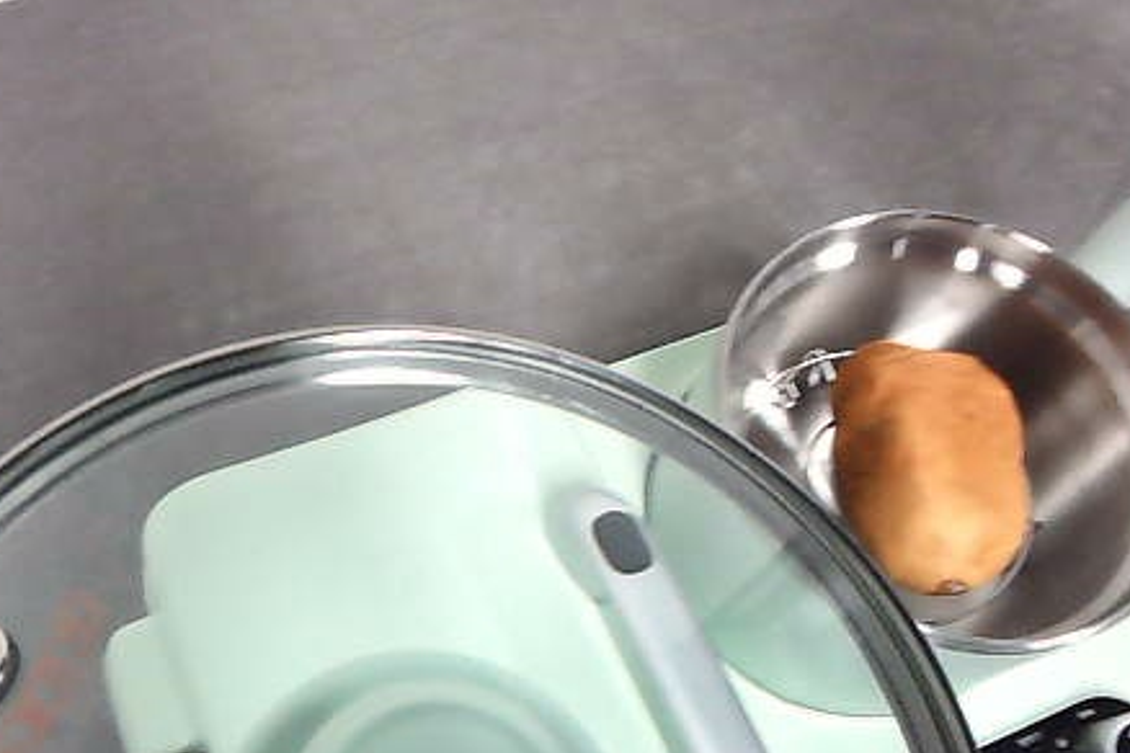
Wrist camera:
> If this photo were flipped left-to-right, would the lid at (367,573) be to the right or left of the potato?
[1] right
[2] left
1
> Rotate the picture so its left edge becomes the top. Is the lid now below or above the potato?
[1] above
[2] below
1
> If the potato and the lid were towed in a line straight toward the camera, would the lid be in front?
[1] no
[2] yes
2
